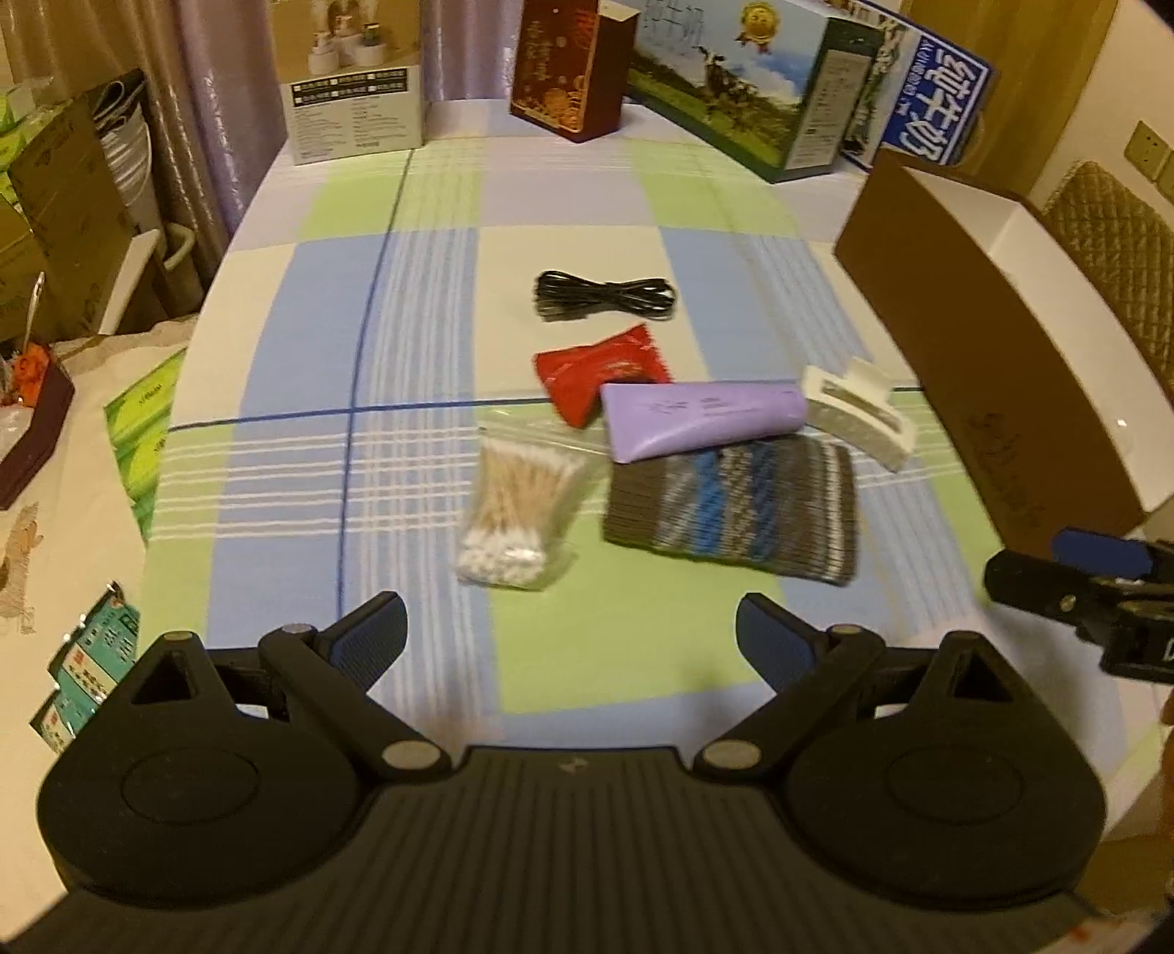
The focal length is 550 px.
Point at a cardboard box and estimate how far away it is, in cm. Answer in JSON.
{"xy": [348, 57], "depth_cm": 34.5}
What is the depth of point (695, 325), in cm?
35.6
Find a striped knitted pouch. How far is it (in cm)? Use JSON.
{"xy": [768, 505], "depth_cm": 27.0}
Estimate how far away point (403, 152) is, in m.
0.45
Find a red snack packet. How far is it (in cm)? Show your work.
Location: (572, 376)
Opposite edges: (549, 396), (655, 344)
Size in pixels = √((655 - 549)² + (396 - 344)²) = 118 px
Actual size ≈ 7.0 cm
Depth = focal length · actual size / size in pixels = 550 · 7.0 / 118 = 32.6 cm
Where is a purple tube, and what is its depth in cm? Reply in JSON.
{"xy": [650, 419], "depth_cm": 27.3}
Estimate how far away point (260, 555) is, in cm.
24.2
